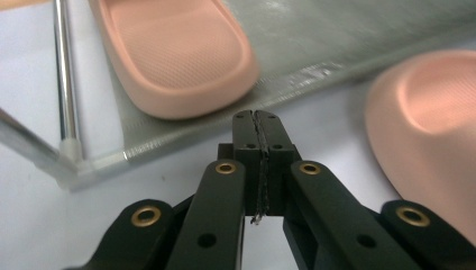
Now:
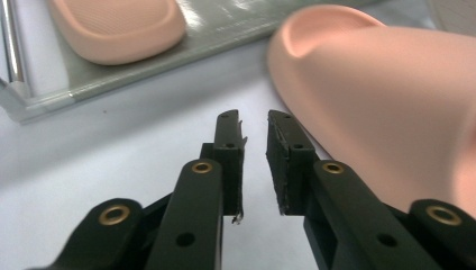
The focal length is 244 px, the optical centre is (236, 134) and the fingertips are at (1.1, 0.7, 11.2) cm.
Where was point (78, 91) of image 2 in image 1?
[133, 152]
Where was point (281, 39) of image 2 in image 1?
[395, 101]
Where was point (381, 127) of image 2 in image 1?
out of view
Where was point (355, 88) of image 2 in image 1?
out of view
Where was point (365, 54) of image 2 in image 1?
out of view
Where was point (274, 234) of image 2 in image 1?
out of view
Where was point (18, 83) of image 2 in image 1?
[70, 141]
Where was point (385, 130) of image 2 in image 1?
out of view
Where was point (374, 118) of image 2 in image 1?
out of view
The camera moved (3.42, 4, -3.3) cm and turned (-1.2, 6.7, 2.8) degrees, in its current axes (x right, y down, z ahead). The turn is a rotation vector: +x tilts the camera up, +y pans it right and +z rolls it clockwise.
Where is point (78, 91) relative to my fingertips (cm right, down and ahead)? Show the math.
In image 1: (133, 152)
Lens distortion: small
Corrected for the turn = (133, 152) rotated by (1.2, -6.7, -2.8) degrees = (99, 154)
Parallax in y = 154 - 91 = 63 px
Pixels from centre = 154 - 134 = 20 px
Depth = (focal length · move down - pixels from centre · move ahead) / parallax = (244 · 4 - 20 · (-3.3)) / 63 = (976 - (-66)) / 63 = 1042 / 63 = 16.5 cm
Right of the camera ≈ -10.9 cm
Down from the camera ≈ -2.9 cm
Offset = (right, down, depth) - fingertips = (-10.9, -2.9, 16.5) - (1.1, 0.7, 11.2) = (-12.0, -3.6, 5.3) cm
Between the fingers? no
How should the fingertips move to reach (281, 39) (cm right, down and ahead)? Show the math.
In image 1: (395, 101)
Lens distortion: small
Corrected for the turn = (395, 101) rotated by (1.2, -6.7, -2.8) degrees = (356, 91)
Parallax in x = 356 - 281 = 75 px
Pixels from centre = 356 - 236 = 120 px
Depth = (focal length · move right - pixels from centre · move ahead) / parallax = (244 · 3.42 - 120 · (-3.3)) / 75 = (834.48 - (-396)) / 75 = 1230.48 / 75 = 16.4 cm
Right of the camera = (x - centre x) · depth / focal length = (281 - 236) · 16.4 / 244 = 3.0 cm
Down from the camera = (y - centre y) · depth / focal length = (39 - 134) · 16.4 / 244 = -6.4 cm
Offset = (right, down, depth) - fingertips = (3.0, -6.4, 16.4) - (1.1, 0.7, 11.2) = (1.9, -7.1, 5.2) cm
Between the fingers? no
